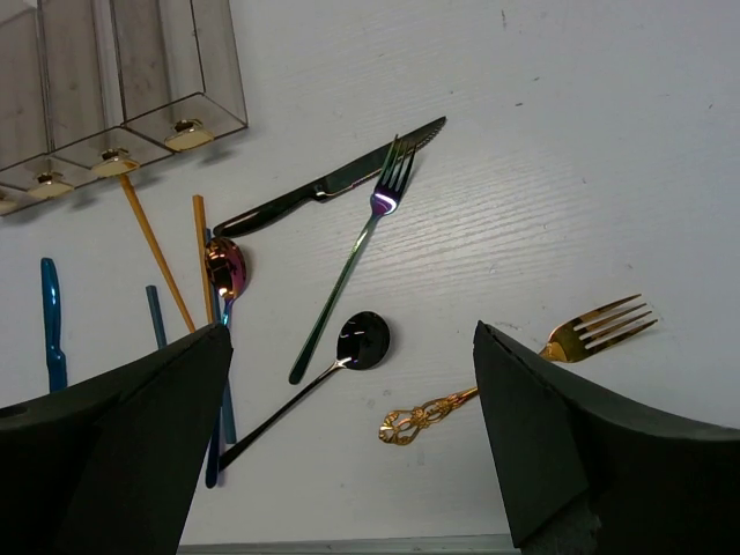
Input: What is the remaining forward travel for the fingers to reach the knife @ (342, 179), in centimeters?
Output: 22
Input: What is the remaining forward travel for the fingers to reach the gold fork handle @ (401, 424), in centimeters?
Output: 5
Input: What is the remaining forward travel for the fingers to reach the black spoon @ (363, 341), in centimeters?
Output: 10
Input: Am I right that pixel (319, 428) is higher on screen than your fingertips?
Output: no
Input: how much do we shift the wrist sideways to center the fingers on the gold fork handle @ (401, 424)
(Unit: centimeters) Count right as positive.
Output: 3
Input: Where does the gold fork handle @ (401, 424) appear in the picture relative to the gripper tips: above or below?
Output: below
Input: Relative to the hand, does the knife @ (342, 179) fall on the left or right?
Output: left
